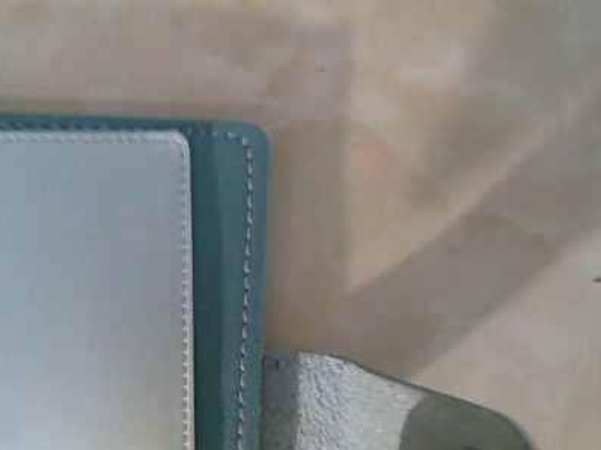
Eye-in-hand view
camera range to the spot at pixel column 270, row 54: 11.3 cm
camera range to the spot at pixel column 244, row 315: 10.5 cm
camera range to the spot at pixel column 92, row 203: 10.2 cm
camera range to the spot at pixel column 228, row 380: 10.4 cm
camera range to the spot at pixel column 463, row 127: 11.6 cm
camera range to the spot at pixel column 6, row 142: 10.0 cm
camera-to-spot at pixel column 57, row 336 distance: 10.1 cm
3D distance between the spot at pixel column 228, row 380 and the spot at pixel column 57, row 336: 3.1 cm
